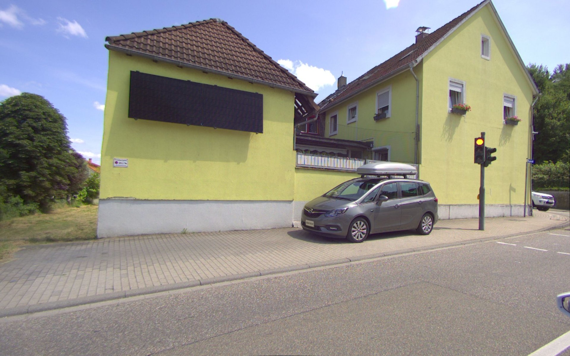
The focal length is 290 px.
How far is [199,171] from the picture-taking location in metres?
7.90

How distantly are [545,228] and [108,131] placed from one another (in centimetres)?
1390

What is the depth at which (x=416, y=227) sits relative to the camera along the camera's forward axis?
876 centimetres

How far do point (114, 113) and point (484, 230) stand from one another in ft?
37.1

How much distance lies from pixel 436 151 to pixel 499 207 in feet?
16.7

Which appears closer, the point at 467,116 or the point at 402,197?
the point at 402,197

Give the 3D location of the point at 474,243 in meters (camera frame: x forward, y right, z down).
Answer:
(7.64, 4.89, 1.58)

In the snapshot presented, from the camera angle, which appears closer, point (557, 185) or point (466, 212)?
point (466, 212)

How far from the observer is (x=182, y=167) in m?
7.71

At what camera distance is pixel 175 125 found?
7.66 m

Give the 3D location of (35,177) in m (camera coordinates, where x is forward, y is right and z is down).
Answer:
(29.91, -25.76, -0.22)

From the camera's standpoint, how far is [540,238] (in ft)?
27.7

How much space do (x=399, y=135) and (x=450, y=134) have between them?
7.04 feet

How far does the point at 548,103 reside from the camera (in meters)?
34.1

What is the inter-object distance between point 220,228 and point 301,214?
7.63ft

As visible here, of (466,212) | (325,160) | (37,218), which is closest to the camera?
(325,160)

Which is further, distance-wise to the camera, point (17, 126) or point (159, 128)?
point (17, 126)

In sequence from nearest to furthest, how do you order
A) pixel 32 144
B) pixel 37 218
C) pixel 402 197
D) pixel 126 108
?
pixel 126 108
pixel 402 197
pixel 37 218
pixel 32 144

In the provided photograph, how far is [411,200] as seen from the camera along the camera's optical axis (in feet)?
27.5

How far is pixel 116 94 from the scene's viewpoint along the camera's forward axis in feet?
23.3

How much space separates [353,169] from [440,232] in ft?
10.6

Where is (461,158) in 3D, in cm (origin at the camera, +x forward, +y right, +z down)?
(1287, 766, -90)

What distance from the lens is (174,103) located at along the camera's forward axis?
744 centimetres
